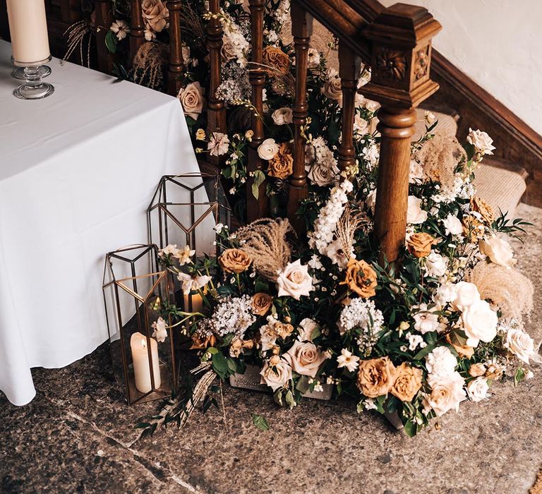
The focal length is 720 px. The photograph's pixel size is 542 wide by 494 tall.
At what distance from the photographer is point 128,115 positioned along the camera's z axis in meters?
1.89

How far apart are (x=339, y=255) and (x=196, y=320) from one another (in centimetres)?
48

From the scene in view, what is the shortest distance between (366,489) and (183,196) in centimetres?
94

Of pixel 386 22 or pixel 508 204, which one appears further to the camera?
pixel 508 204

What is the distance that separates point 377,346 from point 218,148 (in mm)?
750

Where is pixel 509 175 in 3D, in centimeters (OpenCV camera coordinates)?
(96, -29, 289)

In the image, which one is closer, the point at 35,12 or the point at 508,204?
the point at 35,12

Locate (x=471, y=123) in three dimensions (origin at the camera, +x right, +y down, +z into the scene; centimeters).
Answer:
(84, -52, 303)

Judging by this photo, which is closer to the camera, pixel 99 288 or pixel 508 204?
pixel 99 288

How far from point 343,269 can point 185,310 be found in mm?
498

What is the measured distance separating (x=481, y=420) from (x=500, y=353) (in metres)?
0.20

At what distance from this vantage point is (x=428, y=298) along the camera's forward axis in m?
1.93

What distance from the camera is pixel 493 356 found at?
6.58ft

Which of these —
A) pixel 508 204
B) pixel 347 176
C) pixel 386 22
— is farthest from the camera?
pixel 508 204

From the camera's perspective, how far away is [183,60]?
2.15m

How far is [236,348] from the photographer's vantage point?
76.8 inches

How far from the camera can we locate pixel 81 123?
183 centimetres

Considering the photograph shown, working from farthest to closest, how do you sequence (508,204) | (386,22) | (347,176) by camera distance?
(508,204) > (347,176) > (386,22)

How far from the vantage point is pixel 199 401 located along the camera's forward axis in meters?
2.03

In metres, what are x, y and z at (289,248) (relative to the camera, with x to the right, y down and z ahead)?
(0.05, 0.01, 2.05)

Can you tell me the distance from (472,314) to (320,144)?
24.4 inches

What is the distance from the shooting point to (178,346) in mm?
2152

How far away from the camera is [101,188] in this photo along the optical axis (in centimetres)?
184
